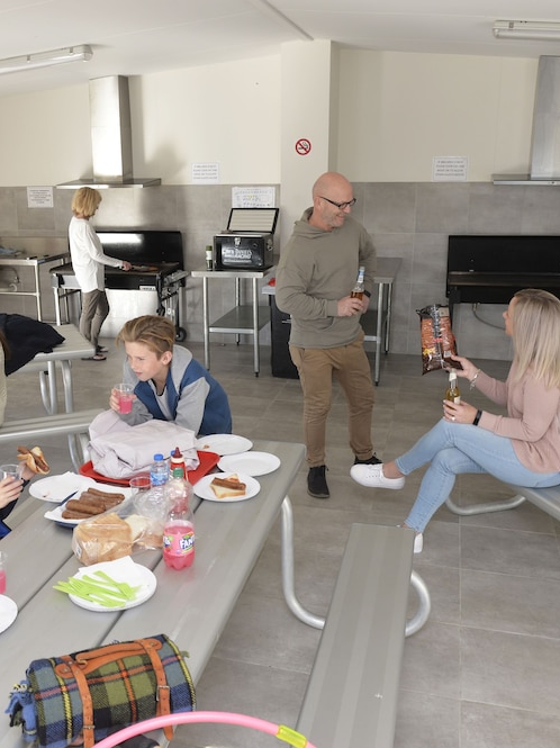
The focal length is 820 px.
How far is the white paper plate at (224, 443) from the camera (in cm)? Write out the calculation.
Edge pixels: (196, 446), (252, 443)
True size ≈ 21.6 cm
Apparent size = √((252 − 196)² + (446 − 443)²) = 56 px
Distance from the camera = focal length × true size / apparent size = 820 × 21.6 / 56 = 316.3 cm
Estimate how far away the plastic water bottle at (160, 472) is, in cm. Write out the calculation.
Edge pixels: (159, 453), (159, 488)
True size ≈ 11.0 cm
Apparent size = 488 − 453 = 35 px
Distance from the camera = focal length × true size / apparent size = 820 × 11.0 / 35 = 257.7 cm
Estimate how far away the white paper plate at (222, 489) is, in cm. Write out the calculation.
Edge pixels: (193, 487), (260, 487)
True size ≈ 22.6 cm
Apparent size = 260 − 193 = 67 px
Distance from the camera = focal length × true size / apparent size = 820 × 22.6 / 67 = 276.6 cm
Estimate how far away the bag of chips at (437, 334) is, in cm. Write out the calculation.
Edge pixels: (434, 304), (440, 369)
True size ≈ 28.0 cm
Apparent size = √((440 − 434)² + (369 − 304)²) = 65 px
Distance from the camera = focal length × true size / apparent size = 820 × 28.0 / 65 = 353.2 cm
